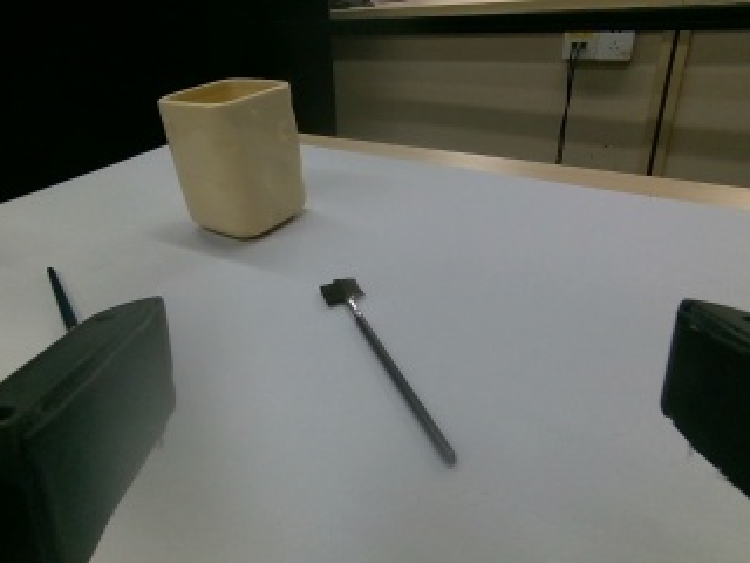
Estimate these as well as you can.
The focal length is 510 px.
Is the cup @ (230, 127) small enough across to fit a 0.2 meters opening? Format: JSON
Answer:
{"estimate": true}
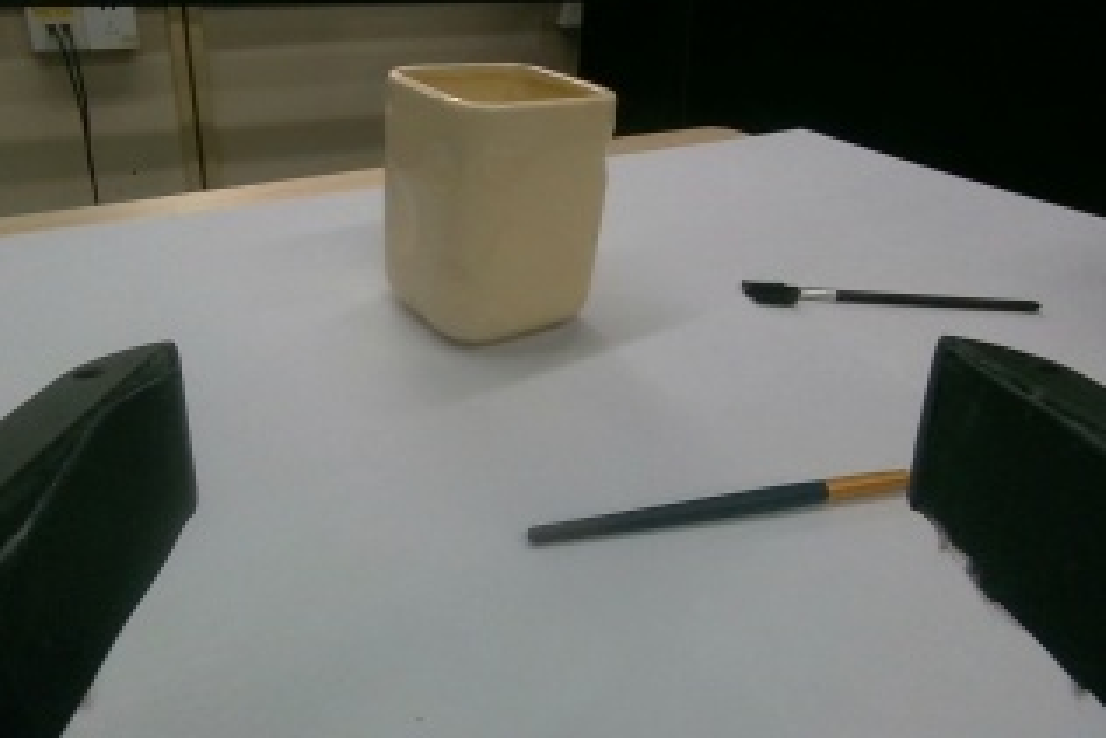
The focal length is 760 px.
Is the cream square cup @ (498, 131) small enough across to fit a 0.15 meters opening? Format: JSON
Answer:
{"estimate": true}
